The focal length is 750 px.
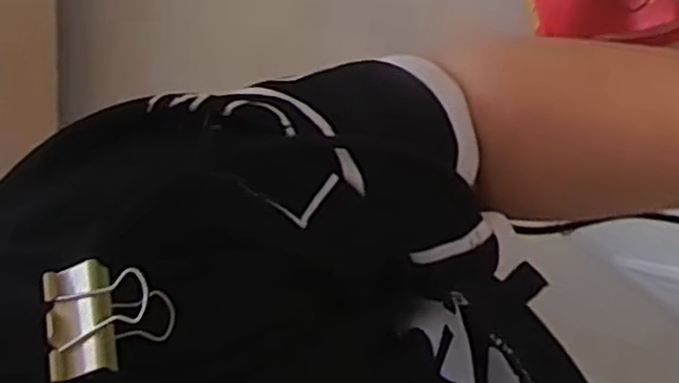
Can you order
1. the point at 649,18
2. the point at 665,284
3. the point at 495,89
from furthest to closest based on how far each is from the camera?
1. the point at 649,18
2. the point at 665,284
3. the point at 495,89

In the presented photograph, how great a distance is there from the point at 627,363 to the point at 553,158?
0.741 m

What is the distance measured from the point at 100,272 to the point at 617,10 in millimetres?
1400

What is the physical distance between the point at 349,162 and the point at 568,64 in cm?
12.0

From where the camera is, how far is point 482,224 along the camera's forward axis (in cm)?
35.2

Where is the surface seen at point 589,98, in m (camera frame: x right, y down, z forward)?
(0.118, -0.044, 0.355)

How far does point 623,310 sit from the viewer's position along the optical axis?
1.011 meters

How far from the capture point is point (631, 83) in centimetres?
34.8

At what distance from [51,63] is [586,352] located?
113.2cm

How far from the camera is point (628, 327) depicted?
3.322 ft

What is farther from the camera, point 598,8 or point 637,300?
point 598,8

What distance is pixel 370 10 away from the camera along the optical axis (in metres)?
2.282

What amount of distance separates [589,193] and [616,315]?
2.264ft

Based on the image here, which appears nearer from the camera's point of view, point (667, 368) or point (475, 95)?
point (475, 95)

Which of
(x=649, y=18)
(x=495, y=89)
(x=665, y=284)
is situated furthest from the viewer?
(x=649, y=18)

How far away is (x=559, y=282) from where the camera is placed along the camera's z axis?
1008 mm

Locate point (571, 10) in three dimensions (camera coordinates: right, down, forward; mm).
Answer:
(455, -355, 1473)

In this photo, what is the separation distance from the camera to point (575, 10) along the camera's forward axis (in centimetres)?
146.9

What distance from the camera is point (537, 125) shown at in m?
0.365

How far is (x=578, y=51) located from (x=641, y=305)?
75.1cm

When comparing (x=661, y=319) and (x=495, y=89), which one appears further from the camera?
(x=661, y=319)

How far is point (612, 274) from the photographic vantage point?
100.8cm

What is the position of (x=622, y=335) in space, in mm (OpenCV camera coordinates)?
(379, 193, 1017)
